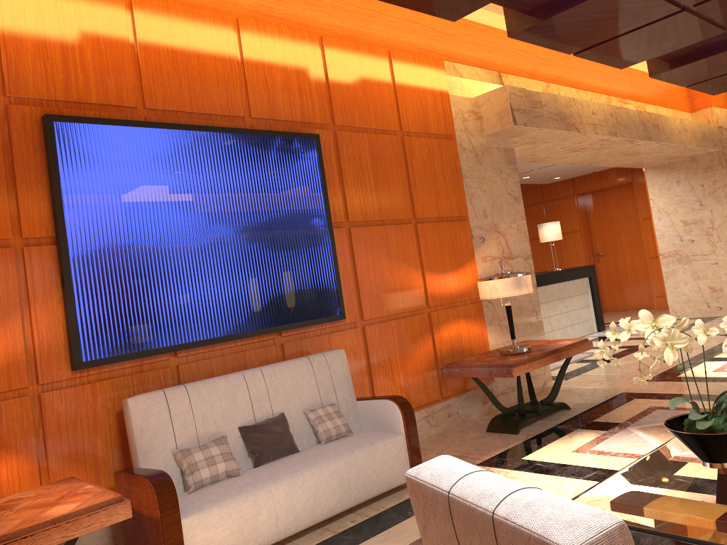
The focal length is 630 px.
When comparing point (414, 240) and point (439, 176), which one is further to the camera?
point (439, 176)

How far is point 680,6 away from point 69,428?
220 inches

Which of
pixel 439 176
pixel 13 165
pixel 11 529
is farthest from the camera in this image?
pixel 439 176

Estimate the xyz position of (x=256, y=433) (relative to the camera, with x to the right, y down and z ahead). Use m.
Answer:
(-0.65, 1.12, 3.80)

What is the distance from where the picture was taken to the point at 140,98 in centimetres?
404

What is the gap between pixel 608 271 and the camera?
13834 millimetres

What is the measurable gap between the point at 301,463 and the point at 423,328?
2.08m

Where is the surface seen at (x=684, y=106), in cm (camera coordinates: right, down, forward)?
(542, -239, 1062)

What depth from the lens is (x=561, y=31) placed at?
17.8 feet

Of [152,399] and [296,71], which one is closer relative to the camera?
[152,399]

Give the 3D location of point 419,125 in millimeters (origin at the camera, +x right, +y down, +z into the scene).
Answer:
(516, -1132, 5830)

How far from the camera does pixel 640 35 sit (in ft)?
19.2

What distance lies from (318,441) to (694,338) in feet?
8.30

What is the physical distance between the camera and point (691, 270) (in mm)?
10990

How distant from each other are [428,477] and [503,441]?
3884 millimetres

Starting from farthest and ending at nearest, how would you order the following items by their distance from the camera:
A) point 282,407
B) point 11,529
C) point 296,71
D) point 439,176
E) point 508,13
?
point 439,176 > point 508,13 > point 296,71 > point 282,407 > point 11,529

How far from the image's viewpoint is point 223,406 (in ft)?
12.4

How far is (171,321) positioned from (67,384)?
0.67 m

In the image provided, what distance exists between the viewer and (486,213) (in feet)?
21.0

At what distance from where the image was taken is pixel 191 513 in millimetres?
3120

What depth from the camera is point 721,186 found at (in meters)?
10.6

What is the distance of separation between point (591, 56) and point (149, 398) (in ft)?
17.0

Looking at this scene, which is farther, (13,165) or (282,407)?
(282,407)
